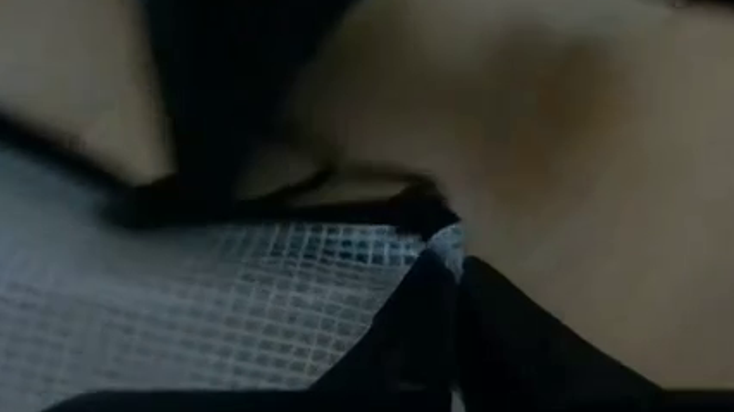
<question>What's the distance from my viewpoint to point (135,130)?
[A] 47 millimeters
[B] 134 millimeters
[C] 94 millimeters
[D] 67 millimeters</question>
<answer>[B] 134 millimeters</answer>
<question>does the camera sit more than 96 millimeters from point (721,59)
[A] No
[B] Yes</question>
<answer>[B] Yes</answer>
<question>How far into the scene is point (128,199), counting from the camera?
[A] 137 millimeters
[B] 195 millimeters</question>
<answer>[A] 137 millimeters</answer>
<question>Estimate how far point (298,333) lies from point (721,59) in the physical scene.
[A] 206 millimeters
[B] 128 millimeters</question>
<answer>[B] 128 millimeters</answer>
